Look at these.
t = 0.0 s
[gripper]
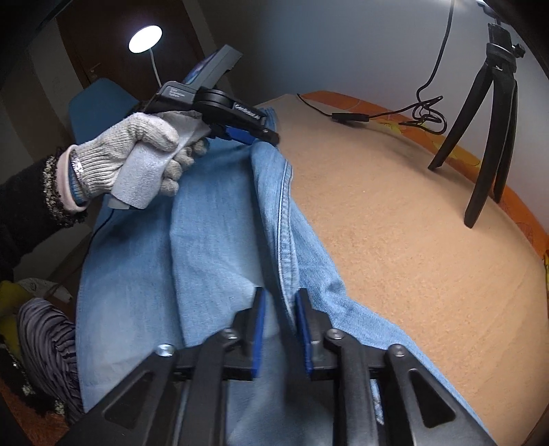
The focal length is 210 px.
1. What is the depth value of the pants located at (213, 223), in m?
0.201 m
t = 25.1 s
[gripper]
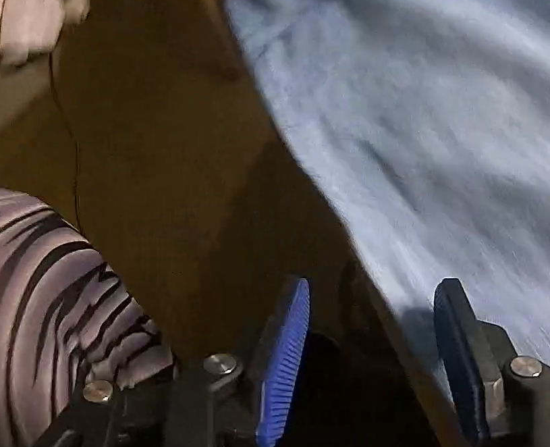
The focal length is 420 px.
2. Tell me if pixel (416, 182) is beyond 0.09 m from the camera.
yep
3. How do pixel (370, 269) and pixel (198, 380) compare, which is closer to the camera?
pixel (198, 380)
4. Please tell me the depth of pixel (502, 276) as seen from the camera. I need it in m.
0.131 m
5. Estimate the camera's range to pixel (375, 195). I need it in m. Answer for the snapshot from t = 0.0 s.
0.206 m
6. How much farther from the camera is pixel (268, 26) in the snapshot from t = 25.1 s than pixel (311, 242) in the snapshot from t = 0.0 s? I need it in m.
0.080 m
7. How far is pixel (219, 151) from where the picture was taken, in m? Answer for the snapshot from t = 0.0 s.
0.299 m
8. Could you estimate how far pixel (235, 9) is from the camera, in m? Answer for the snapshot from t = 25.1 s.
0.255 m
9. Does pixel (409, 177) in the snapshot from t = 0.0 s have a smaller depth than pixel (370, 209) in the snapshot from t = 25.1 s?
nope
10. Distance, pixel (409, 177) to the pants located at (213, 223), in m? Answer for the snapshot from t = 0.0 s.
0.227 m
